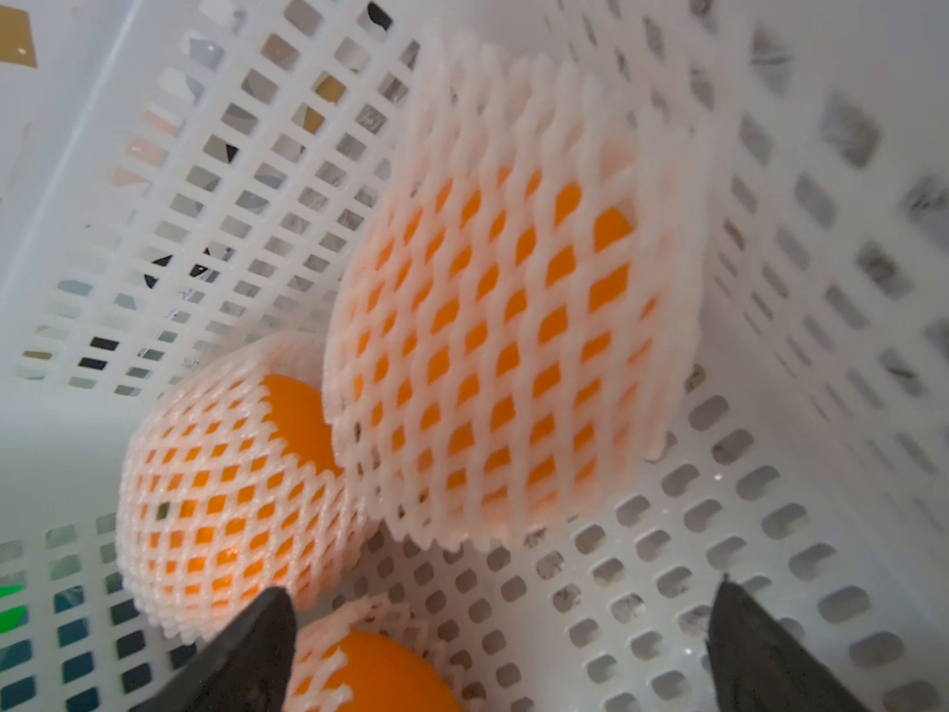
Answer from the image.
Input: Is the white basket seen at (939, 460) rightward of where the gripper currently is?
Output: Yes
